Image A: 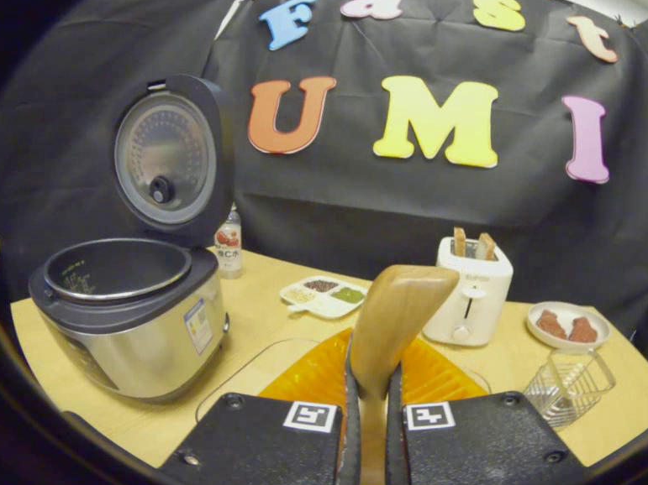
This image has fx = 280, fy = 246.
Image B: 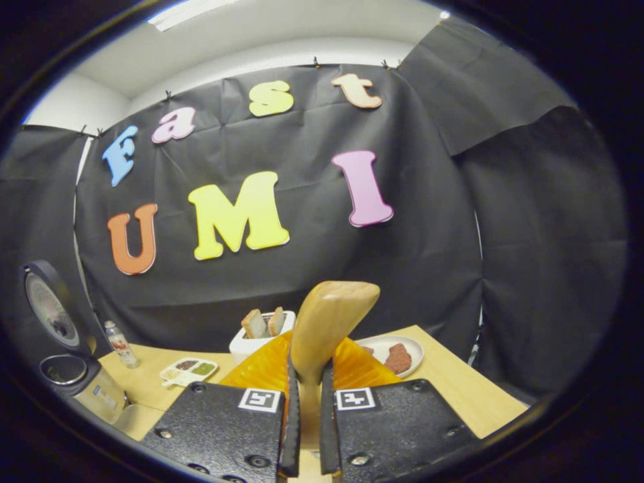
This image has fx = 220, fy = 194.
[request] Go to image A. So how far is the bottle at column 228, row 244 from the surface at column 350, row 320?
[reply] approximately 328 mm
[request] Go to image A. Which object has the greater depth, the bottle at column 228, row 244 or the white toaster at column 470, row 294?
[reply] the bottle
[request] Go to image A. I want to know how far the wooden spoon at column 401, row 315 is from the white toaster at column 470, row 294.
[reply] approximately 317 mm
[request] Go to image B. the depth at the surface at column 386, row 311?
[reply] approximately 736 mm
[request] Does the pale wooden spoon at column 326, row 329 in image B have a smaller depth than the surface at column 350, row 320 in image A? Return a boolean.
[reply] true
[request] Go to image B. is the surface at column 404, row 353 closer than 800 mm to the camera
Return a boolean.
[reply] true
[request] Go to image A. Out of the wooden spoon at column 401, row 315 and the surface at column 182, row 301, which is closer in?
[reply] the wooden spoon at column 401, row 315
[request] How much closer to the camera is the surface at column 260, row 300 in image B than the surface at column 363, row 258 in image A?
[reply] 101 mm
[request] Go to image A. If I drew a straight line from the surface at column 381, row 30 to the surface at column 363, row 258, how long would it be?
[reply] approximately 856 mm
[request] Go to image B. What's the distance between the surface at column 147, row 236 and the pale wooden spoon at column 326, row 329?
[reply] approximately 879 mm
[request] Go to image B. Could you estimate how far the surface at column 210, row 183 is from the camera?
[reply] approximately 703 mm
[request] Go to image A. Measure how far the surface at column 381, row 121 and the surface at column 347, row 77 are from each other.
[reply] approximately 211 mm
